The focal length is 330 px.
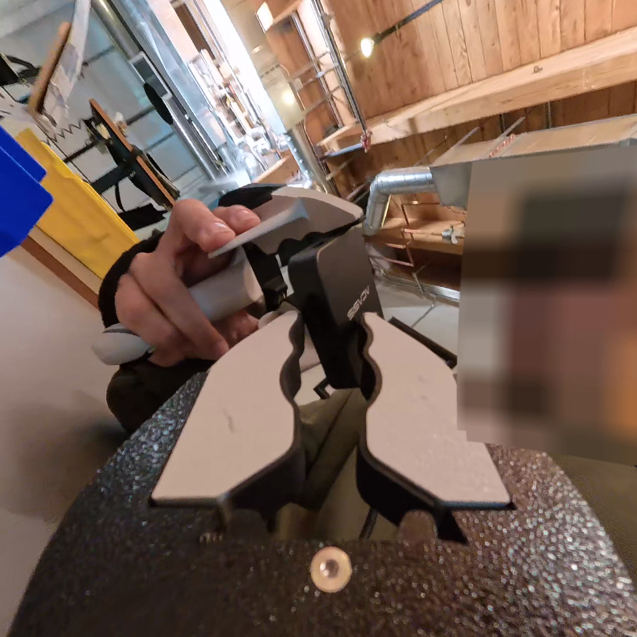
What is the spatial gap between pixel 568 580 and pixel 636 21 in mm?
2873

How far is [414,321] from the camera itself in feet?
12.834

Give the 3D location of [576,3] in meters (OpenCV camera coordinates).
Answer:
(1.446, -1.750, 1.928)

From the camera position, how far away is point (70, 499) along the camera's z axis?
0.201 metres

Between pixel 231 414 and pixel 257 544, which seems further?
pixel 231 414

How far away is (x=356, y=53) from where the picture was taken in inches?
131.54

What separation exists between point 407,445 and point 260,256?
17.9cm

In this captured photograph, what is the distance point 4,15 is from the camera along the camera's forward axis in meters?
5.589

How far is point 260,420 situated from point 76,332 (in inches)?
17.69

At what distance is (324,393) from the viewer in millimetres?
1236

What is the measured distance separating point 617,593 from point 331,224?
0.472 feet

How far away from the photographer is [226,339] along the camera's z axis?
0.214 metres

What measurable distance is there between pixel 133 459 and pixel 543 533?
0.263ft

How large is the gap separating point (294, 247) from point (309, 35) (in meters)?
4.418

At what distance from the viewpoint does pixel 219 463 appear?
0.221ft

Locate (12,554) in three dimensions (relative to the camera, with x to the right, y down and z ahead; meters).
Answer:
(-0.140, 0.109, 0.149)

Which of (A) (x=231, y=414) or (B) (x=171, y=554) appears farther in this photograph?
(A) (x=231, y=414)

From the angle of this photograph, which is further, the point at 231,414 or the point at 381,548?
the point at 231,414

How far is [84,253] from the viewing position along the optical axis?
0.673m

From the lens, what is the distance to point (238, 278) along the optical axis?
20.3 centimetres

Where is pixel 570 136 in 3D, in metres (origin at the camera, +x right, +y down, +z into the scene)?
(1.421, -1.015, 1.881)
